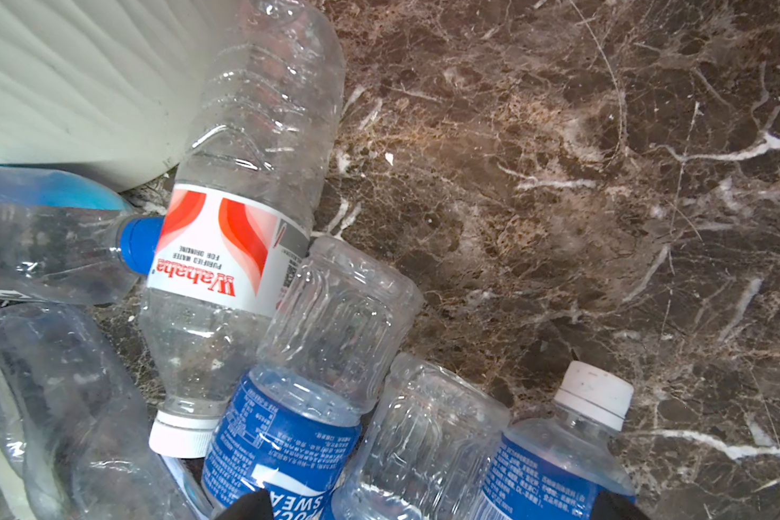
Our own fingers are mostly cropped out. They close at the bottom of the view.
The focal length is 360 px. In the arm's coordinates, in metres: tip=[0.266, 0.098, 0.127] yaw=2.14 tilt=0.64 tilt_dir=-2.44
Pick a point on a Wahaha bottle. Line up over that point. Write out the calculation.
Wahaha bottle: pixel (232, 243)
Where the gripper would land: (437, 461)
Gap right in the image ≈ -0.096 m
Gap up in the image ≈ 0.090 m
Image right, in the arm's axes = (cos(yaw), sin(yaw)) = (cos(2.14), sin(2.14)) = (-0.539, 0.842)
Image up, in the arm's axes = (-sin(yaw), cos(yaw)) = (-0.842, -0.539)
Move = gap right × image right + gap up × image up = -0.096 × (-0.539, 0.842) + 0.090 × (-0.842, -0.539) = (-0.024, -0.129) m
New position = tip + move = (0.266, 0.098) + (-0.024, -0.129) = (0.242, -0.031) m
Distance to move = √((-0.024)² + (-0.129)²) = 0.131 m
Already lined up (within 0.02 m)? 0.131 ≥ 0.02, so no
